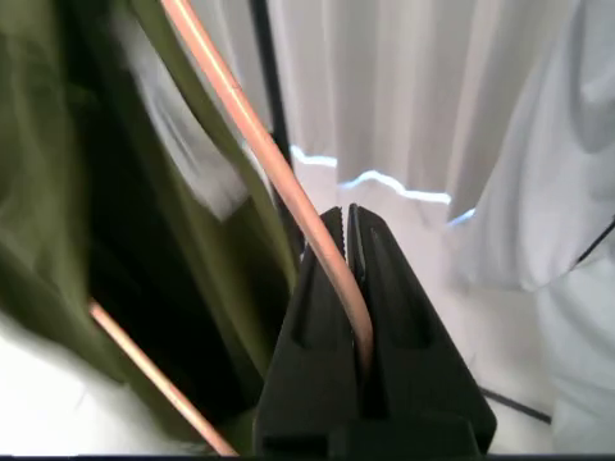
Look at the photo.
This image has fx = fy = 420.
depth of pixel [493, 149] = 118 centimeters
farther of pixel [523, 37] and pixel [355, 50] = pixel [355, 50]
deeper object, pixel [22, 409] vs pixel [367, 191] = pixel [367, 191]
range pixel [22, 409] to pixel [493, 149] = 152 centimeters
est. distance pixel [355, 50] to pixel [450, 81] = 28 centimeters
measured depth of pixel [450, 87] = 114 centimeters
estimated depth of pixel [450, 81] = 113 centimeters
